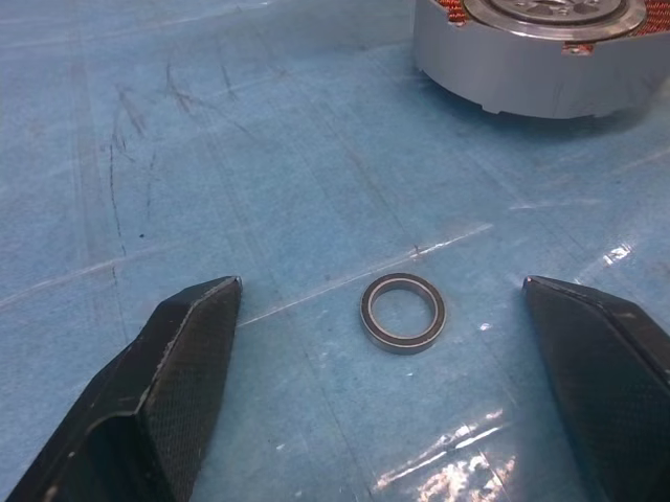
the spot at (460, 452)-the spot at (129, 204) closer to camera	the spot at (460, 452)
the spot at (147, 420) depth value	0.059 m
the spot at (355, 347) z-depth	0.100 m
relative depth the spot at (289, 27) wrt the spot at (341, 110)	0.042 m
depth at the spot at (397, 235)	0.120 m
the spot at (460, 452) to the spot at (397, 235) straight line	0.059 m
